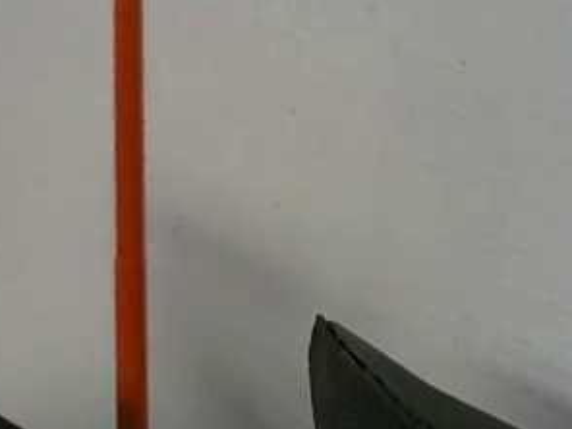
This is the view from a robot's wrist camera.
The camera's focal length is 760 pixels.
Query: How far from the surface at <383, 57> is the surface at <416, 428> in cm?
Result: That's roughly 18.1 cm.
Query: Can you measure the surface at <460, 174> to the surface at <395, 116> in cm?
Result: Around 3.0 cm, point to point.
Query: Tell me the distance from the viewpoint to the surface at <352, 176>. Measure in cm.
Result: Estimated at 26.2 cm.
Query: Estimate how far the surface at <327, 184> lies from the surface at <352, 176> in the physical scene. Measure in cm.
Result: Around 1.1 cm.
